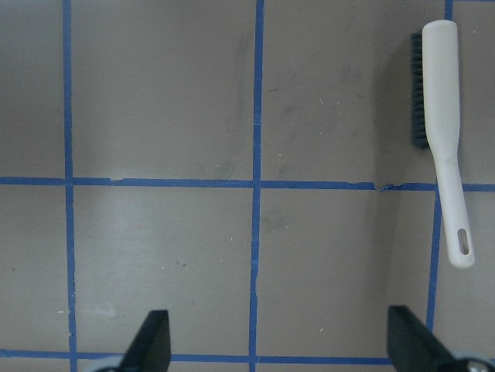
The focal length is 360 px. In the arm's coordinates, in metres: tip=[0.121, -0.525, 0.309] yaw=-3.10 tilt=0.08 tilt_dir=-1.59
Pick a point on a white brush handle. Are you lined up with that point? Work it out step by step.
White brush handle: at (441, 54)
Spot straight below the gripper: (259, 225)
Gap right in the picture ≈ 0.205 m
Gap up in the picture ≈ 0.197 m
Picture right, in the arm's axes = (cos(yaw), sin(yaw)) = (cos(-3.10), sin(-3.10)) = (-0.999, -0.042)
Picture up, in the arm's axes = (-sin(yaw), cos(yaw)) = (0.042, -0.999)
Move = gap right × picture right + gap up × picture up = 0.205 × (-0.999, -0.042) + 0.197 × (0.042, -0.999) = (-0.197, -0.205) m
Target = tip + move = (0.121, -0.525) + (-0.197, -0.205) = (-0.076, -0.730) m
Distance to move = √((-0.197)² + (-0.205)²) = 0.284 m
Lined up (within 0.02 m)? 0.284 ≥ 0.02, so no
